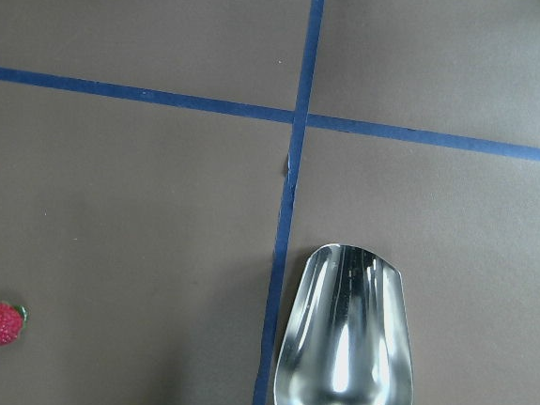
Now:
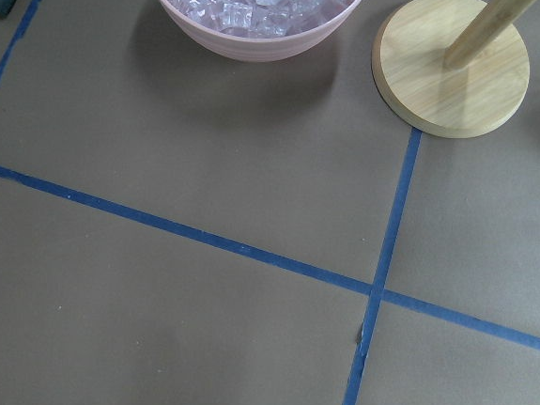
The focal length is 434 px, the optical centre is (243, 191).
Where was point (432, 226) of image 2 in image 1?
[355, 35]
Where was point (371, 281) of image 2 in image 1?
[293, 107]
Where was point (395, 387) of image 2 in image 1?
[329, 213]
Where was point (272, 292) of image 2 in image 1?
[185, 137]
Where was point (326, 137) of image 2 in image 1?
out of view
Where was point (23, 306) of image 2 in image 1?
out of view
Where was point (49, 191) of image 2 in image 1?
out of view
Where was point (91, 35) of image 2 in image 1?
out of view
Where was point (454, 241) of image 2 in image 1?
[380, 48]
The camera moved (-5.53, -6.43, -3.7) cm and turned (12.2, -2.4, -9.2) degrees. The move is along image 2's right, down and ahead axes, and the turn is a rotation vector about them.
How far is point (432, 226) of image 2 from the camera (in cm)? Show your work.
In image 1: (355, 35)
Lens distortion: small
With the camera's turn undone = (355, 35) rotated by (-12.2, 2.4, 9.2) degrees = (384, 152)
Parallax in y = 152 - 226 = -74 px
Pixels from centre = 152 - 191 = -39 px
Depth = (focal length · move down - pixels from centre · move ahead) / parallax = (434 · (-6.43) - (-39) · (-3.7)) / (-74) = (-2790.62 - 144.3) / (-74) = -2934.92 / (-74) = 39.7 cm
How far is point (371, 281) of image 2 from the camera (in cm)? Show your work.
In image 1: (293, 107)
Lens distortion: small
With the camera's turn undone = (293, 107) rotated by (-12.2, 2.4, 9.2) degrees = (316, 210)
Parallax in y = 210 - 281 = -71 px
Pixels from centre = 210 - 191 = 19 px
Depth = (focal length · move down - pixels from centre · move ahead) / parallax = (434 · (-6.43) - 19 · (-3.7)) / (-71) = (-2790.62 - (-70.3)) / (-71) = -2720.32 / (-71) = 38.3 cm
